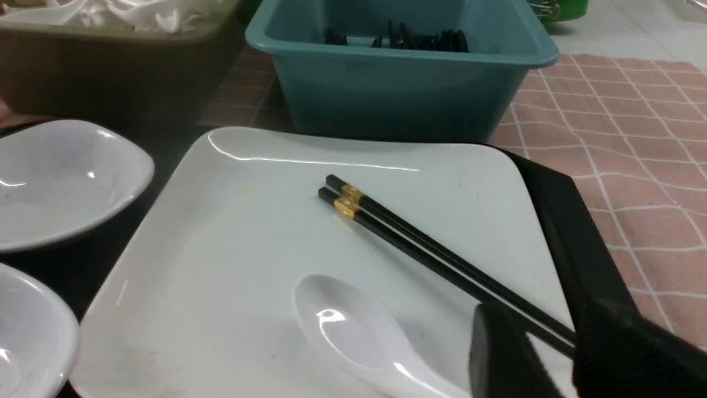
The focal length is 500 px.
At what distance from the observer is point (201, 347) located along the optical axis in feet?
0.853

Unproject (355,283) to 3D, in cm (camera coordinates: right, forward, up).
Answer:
(-0.5, 29.9, -4.5)

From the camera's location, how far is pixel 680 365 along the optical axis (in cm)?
8.3

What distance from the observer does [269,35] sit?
394 mm

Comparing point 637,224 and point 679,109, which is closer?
point 637,224

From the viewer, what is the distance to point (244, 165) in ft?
1.238

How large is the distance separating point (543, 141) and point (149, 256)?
34.2 centimetres

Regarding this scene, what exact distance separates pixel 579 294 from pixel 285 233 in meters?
0.183

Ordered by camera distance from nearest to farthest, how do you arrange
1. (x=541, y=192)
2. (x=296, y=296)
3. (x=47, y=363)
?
(x=47, y=363)
(x=296, y=296)
(x=541, y=192)

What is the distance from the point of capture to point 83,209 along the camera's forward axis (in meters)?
0.334

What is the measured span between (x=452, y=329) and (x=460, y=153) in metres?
0.165

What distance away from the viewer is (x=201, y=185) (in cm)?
35.5

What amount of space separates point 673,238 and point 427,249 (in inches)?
7.28

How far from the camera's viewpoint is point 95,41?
1.193 ft

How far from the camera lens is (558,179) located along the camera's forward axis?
1.215 feet

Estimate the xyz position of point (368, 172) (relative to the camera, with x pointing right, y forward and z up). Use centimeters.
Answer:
(0.3, 38.2, 2.7)

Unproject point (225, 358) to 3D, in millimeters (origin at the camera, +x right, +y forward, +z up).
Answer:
(-70, 256, -77)

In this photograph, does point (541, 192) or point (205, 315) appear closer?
point (205, 315)

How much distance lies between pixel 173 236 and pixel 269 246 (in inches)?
2.38

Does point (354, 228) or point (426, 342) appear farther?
point (354, 228)

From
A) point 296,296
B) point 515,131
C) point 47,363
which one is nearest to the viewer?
point 47,363

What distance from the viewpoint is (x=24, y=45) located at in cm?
37.3

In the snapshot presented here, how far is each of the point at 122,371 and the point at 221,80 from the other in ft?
1.077
